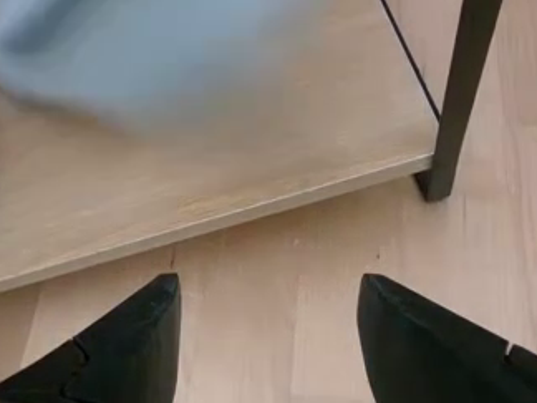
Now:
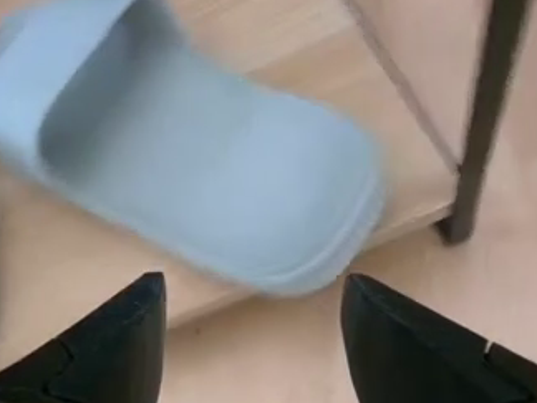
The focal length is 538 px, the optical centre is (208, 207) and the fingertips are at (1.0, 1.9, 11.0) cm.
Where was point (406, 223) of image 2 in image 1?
[385, 170]
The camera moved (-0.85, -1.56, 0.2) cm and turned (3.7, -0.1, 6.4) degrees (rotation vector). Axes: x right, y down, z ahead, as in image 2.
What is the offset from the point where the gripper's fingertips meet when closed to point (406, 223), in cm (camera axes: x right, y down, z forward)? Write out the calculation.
Match in image 1: (385, 170)
Lens distortion: small
Corrected for the turn = (385, 170) rotated by (-3.7, 0.1, -6.4) degrees = (382, 185)
Parallax in y = 185 - 223 = -38 px
Pixels from centre = 185 - 207 = -22 px
Depth = (focal length × move down - pixels from centre × move ahead) / parallax = (538 × (-1.56) - (-22) × 0.2) / (-38) = (-839.28 - (-4.4)) / (-38) = -834.88 / (-38) = 22.0 cm
Right of the camera = (x - centre x) × depth / focal length = (406 - 208) × 22.0 / 538 = 8.1 cm
Down from the camera = (y - centre y) × depth / focal length = (223 - 207) × 22.0 / 538 = 0.7 cm
From the fingertips = (right, down, depth) - fingertips = (8.1, 0.7, 22.0) - (1.0, 1.9, 11.0) = (7.1, -1.2, 11.0) cm
Between the fingers? no
